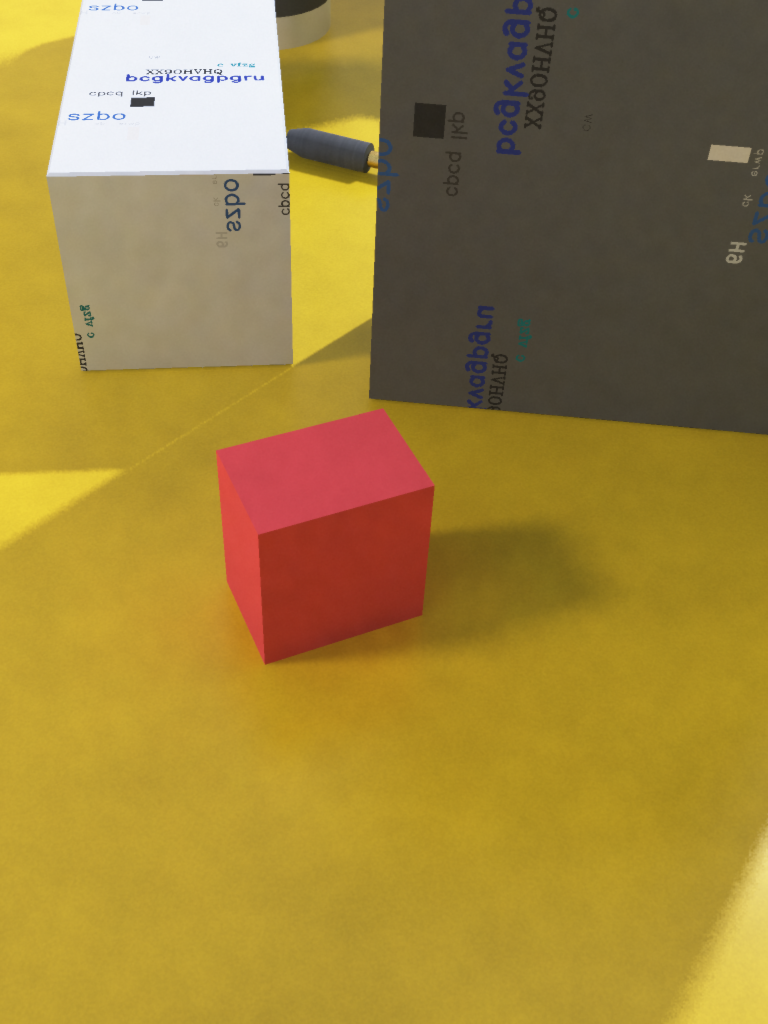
Which one is closer to the lens, the block at (x=325, y=532) or the plug at (x=332, y=149), in this image? The block.
So which is further, the spot at pixel (x=495, y=234) or the spot at pixel (x=250, y=565)? The spot at pixel (x=495, y=234).
Is the spot at pixel (x=168, y=831) set back farther from the camera than the spot at pixel (x=596, y=577)? True or false? False.
Is the spot at pixel (x=635, y=157) more than 70 centimeters from where the picture was taken? True or false? False.
Determine whether the box at (x=174, y=186) is positioned at a distance of less than 20 centimeters from the camera. True or false? False.
How much distance separates the camera from the spot at pixel (x=749, y=394) in cm? 35.0 centimeters.
